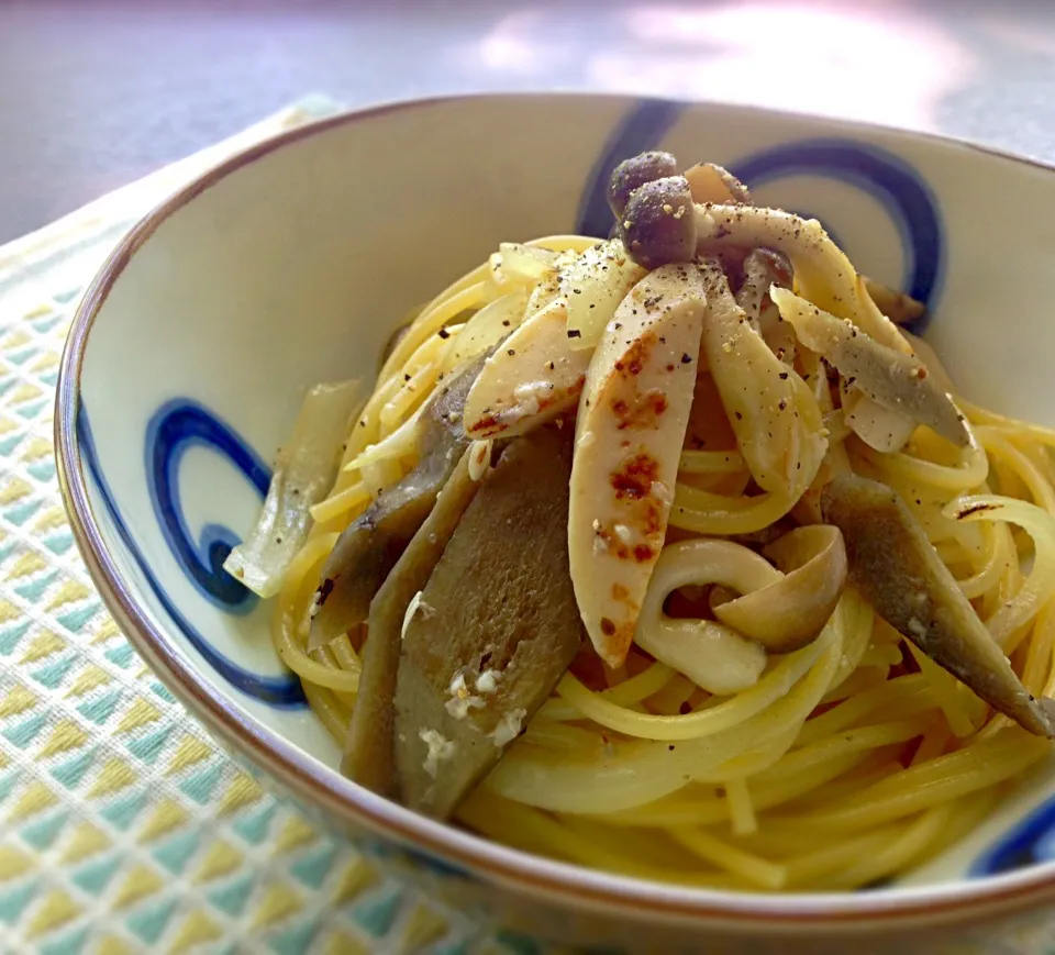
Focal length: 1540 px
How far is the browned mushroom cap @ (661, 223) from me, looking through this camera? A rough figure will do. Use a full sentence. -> Relative to the camera, the browned mushroom cap @ (661, 223) sits at a depth of 23cm.
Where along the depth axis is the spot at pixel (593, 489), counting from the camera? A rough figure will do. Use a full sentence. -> The camera is separated from the spot at pixel (593, 489) by 22cm.
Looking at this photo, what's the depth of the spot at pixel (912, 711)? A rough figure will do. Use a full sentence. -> The camera is separated from the spot at pixel (912, 711) by 24cm.
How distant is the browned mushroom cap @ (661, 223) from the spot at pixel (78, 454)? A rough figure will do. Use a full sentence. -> The real-world distance between the spot at pixel (78, 454) and the browned mushroom cap @ (661, 223) is approximately 9cm.
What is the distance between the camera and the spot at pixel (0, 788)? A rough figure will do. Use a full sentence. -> In camera coordinates, the spot at pixel (0, 788) has a depth of 23cm.
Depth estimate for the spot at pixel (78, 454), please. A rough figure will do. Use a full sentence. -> From where the picture was taken, the spot at pixel (78, 454) is about 23cm away.
